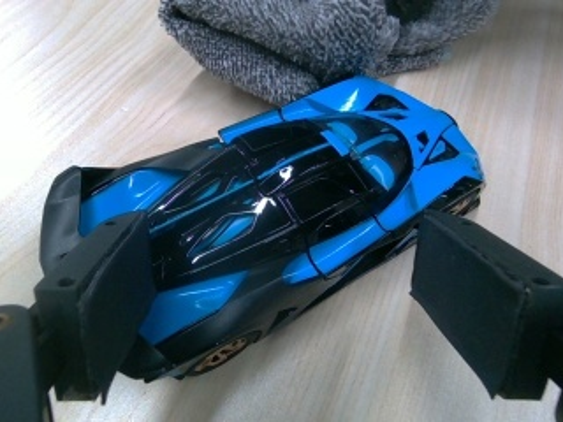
please estimate depth for pixel x=493, y=301
Answer in m.
Depth: 0.074 m.
Please tell me the depth of pixel x=447, y=259 as seen from the camera. Answer in m.
0.087 m.
the depth at pixel x=533, y=308? Answer in m.
Its depth is about 0.067 m.
How far off is pixel x=322, y=218 from whoever took this picture? Answer in m.
It's 0.114 m away.
What margin of depth does pixel x=329, y=308 have over pixel x=196, y=363? Answer in m.
The gap is 0.032 m.
